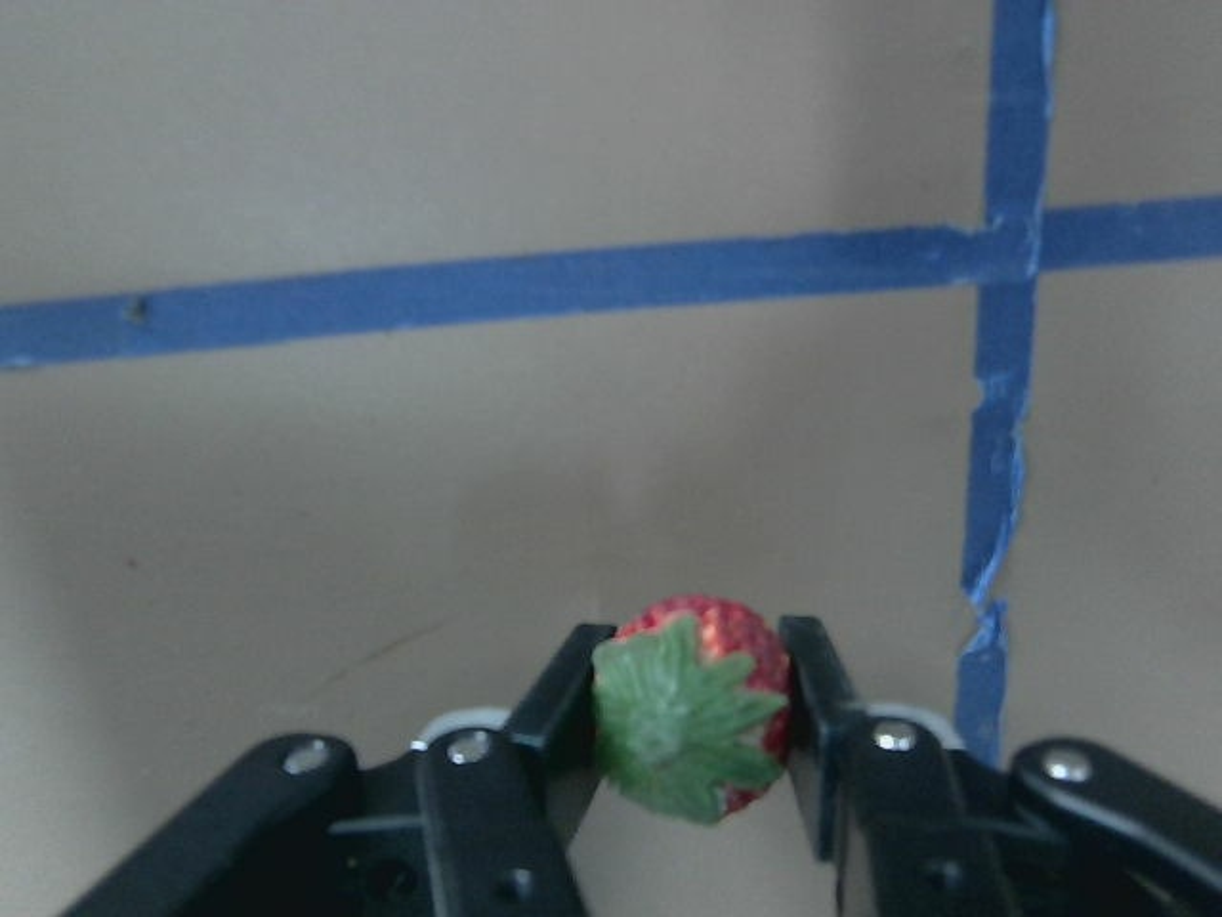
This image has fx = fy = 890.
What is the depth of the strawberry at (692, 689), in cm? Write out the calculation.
Actual span ≈ 3.3 cm
Edge pixels: (692, 595), (692, 820)
Apparent span = 820 − 595 = 225 px
Distance = focal length × actual span ÷ apparent span = 890 × 3.3 ÷ 225 = 13.1 cm
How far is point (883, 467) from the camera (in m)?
0.153
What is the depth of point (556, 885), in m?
0.079
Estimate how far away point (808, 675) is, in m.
0.136
